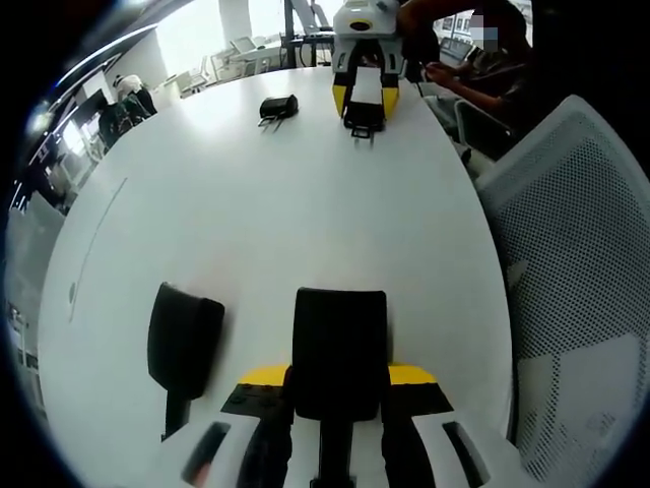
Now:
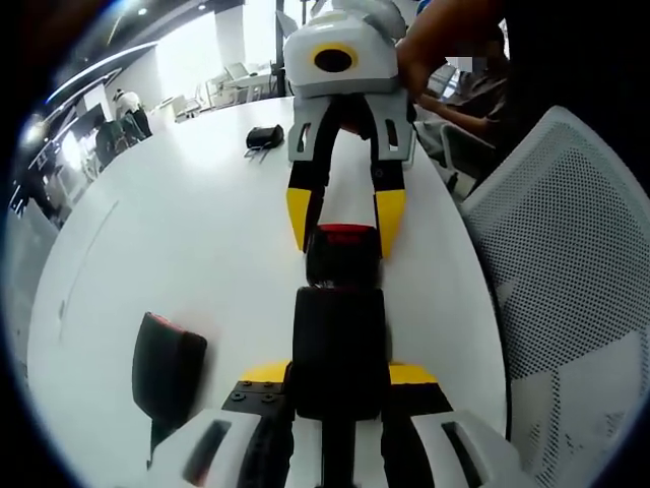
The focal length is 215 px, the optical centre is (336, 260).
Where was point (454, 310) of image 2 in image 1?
[468, 282]
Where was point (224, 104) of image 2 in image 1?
[231, 77]
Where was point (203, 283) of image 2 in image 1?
[220, 250]
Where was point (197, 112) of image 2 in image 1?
[203, 86]
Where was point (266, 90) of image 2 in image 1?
[276, 62]
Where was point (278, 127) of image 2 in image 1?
[293, 97]
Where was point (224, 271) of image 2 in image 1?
[242, 238]
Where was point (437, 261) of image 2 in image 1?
[452, 233]
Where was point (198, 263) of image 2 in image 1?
[214, 231]
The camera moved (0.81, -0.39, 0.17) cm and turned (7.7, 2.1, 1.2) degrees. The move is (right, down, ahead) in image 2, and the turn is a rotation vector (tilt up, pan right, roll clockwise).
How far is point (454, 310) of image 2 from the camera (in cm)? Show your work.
Match in image 1: (468, 282)
Lens distortion: too large to triangulate
Depth by eye ≈ 13.9 cm
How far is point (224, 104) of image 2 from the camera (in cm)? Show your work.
Match in image 1: (231, 77)
Lens distortion: too large to triangulate
Depth by eye ≈ 274.6 cm
